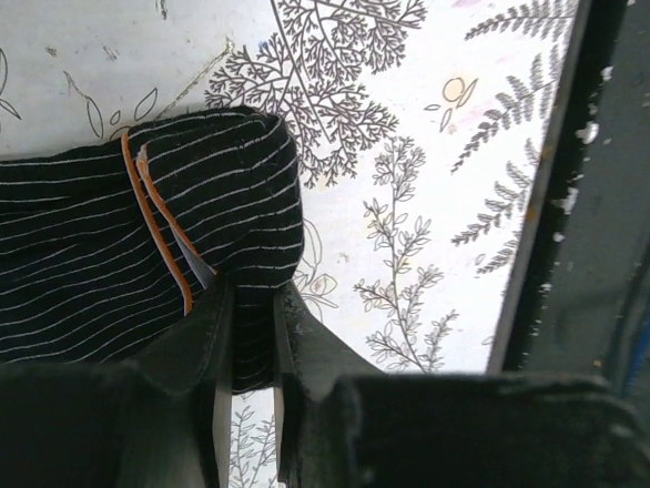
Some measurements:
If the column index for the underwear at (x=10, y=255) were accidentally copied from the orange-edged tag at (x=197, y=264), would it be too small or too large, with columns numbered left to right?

Too large.

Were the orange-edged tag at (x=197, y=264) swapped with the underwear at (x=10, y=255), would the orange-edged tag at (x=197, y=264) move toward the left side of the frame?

Yes.

